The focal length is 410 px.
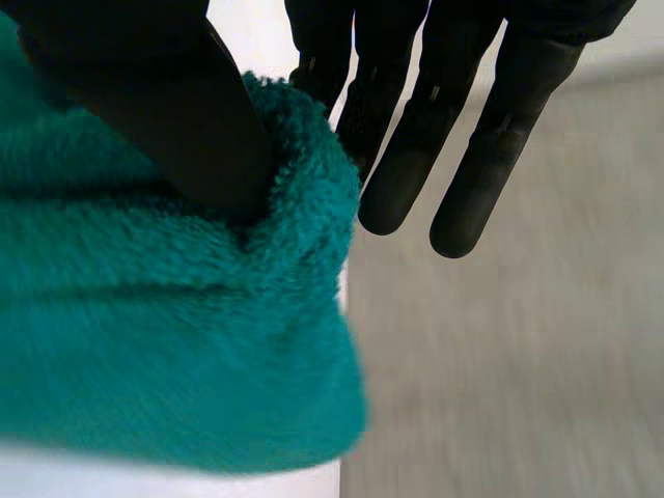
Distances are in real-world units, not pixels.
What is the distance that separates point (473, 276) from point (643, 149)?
0.362m

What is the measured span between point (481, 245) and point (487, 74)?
34.7 cm

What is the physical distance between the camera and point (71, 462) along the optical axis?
202 mm

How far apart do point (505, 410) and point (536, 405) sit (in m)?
0.042

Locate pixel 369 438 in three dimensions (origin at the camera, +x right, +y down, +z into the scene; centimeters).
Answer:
(6.3, 29.1, 61.5)

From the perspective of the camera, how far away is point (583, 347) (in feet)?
1.905

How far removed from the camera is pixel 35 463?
186 mm

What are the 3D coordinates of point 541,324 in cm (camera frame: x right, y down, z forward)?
(32.0, 11.9, 61.3)

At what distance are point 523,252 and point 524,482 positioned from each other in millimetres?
337

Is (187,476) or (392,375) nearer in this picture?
(187,476)

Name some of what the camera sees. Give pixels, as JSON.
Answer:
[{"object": "green towel", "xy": [166, 354]}]

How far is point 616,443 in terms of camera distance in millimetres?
519

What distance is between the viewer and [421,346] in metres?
0.654

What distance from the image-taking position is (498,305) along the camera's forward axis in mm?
645

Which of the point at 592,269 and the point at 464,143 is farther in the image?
the point at 464,143

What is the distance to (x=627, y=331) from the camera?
1.877ft

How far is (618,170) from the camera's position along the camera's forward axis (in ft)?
2.241

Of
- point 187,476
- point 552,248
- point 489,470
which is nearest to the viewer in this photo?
point 187,476
